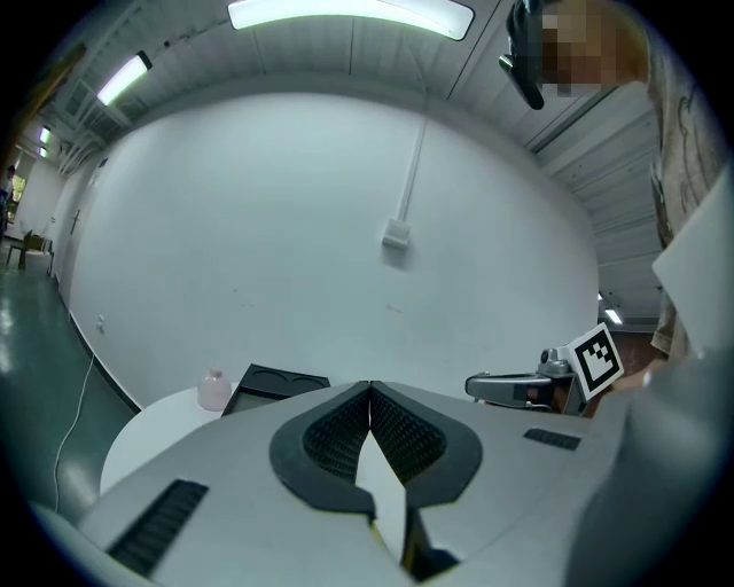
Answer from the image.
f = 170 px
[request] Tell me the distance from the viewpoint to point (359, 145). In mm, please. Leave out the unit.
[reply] 625
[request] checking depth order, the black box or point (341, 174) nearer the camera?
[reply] black box
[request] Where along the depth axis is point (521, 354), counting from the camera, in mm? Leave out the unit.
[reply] 660
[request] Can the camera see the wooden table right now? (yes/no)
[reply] No.
